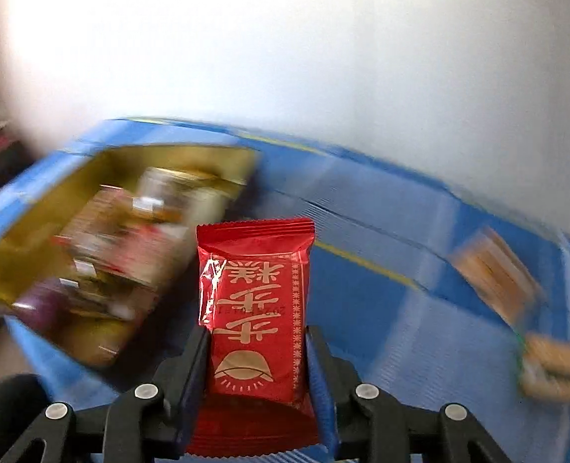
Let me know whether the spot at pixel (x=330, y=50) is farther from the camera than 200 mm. Yep
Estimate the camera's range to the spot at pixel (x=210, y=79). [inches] 19.6 in
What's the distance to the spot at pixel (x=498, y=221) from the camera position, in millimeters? 286 mm
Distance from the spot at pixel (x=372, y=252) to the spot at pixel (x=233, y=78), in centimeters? 38.6 cm
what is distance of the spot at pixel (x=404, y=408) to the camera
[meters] 0.069 m
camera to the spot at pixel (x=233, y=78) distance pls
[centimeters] 47.4 cm
